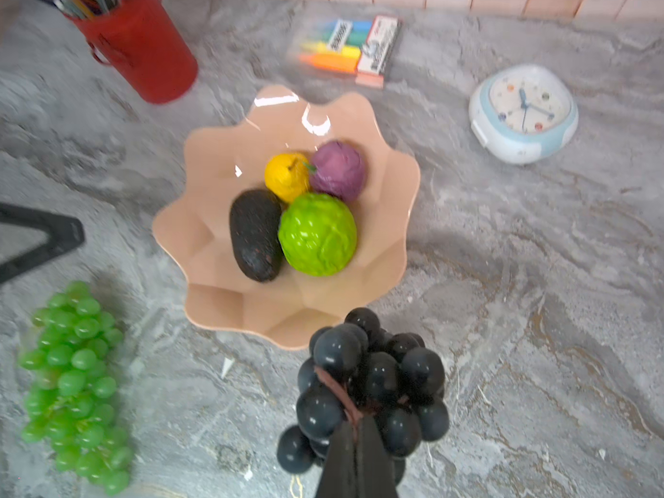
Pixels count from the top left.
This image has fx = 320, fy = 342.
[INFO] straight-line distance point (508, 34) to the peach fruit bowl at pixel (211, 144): 39.0 cm
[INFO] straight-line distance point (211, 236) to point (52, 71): 41.8 cm
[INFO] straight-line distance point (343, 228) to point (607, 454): 28.8 cm
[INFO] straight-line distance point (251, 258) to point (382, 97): 25.2 cm
